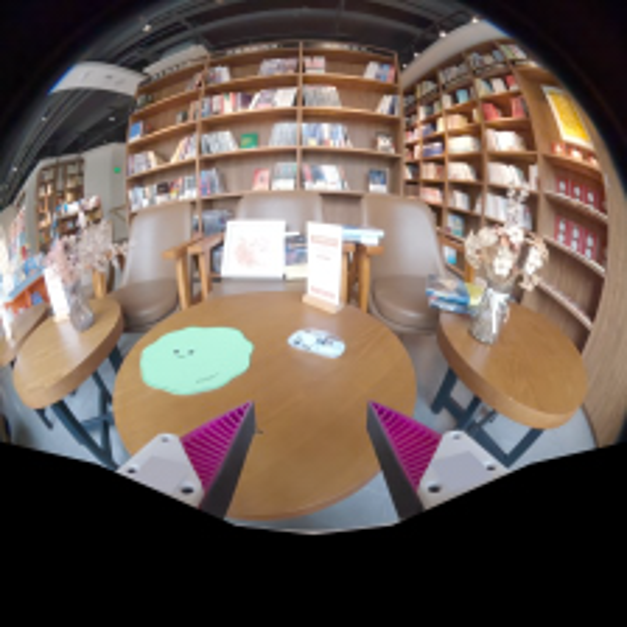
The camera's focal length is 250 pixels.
1. What's the distance from my viewpoint to the round wooden table at [309, 407]? (Unit: centimeters) Answer in JSON.
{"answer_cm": 36.0}
2. farther from camera: the spot at pixel [239, 264] than the spot at pixel [267, 373]? Answer in JSON.
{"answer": true}
3. How much greater is the camera distance to the spot at pixel [300, 144] than to the spot at pixel [230, 267]? (Unit: centimeters) Answer in JSON.
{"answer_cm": 54.5}
